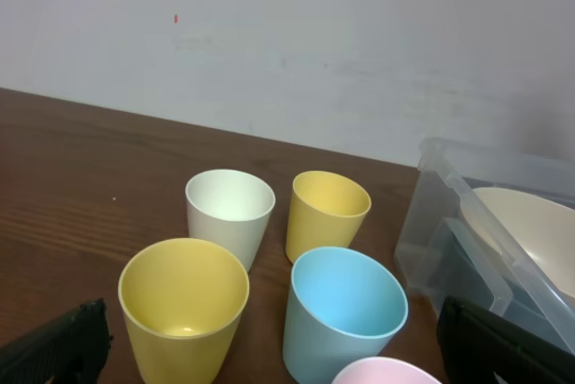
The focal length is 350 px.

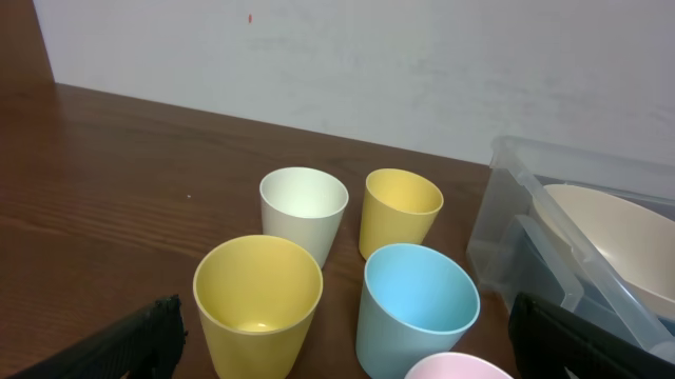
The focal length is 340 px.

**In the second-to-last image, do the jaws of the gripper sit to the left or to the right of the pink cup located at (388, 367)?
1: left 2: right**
1

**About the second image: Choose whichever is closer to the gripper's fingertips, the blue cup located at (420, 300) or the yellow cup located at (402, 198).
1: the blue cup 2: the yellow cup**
1

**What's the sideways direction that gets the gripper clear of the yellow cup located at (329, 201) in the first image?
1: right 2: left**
2

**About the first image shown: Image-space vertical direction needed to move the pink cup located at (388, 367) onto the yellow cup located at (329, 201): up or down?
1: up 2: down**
1

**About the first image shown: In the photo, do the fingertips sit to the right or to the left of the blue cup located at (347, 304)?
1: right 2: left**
2

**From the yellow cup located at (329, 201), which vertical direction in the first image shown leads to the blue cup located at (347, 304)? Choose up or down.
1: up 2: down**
2

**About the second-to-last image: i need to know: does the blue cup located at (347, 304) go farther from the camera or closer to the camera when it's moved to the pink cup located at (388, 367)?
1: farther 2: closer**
2

